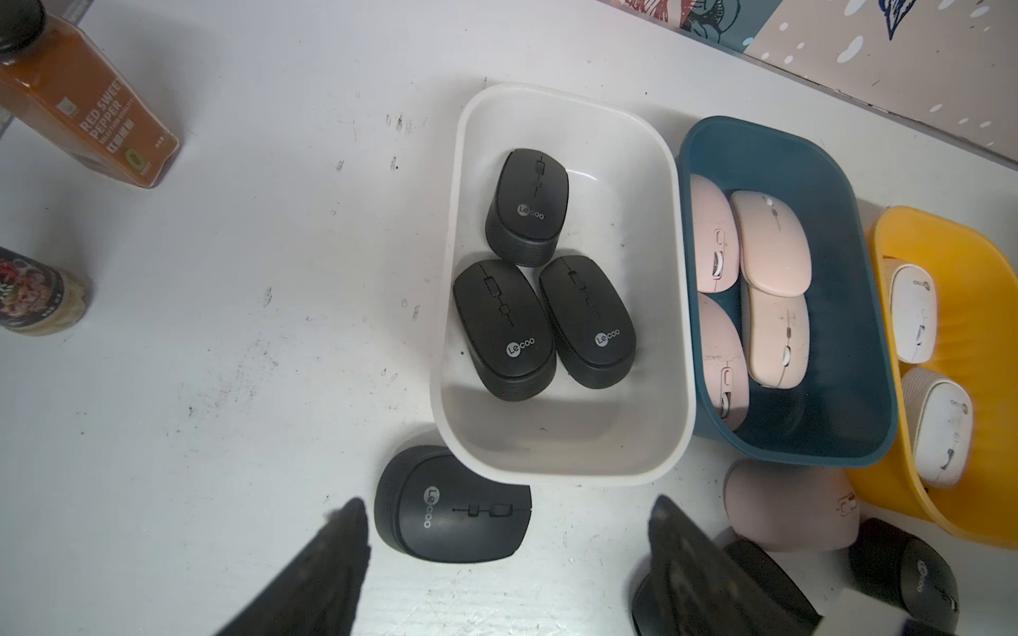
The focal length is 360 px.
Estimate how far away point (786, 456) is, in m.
0.225
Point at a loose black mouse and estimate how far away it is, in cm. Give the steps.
Position in the image: (450, 510)
Endpoints: (381, 480), (520, 545)
Span in pixels = √((520 − 381)² + (545 − 480)²) = 153 px
Real span ≈ 9.5 cm
Depth = focal length × real span ÷ span in pixels = 360 × 9.5 ÷ 153 = 22.4 cm
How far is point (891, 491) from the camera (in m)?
0.260
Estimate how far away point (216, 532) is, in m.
0.208
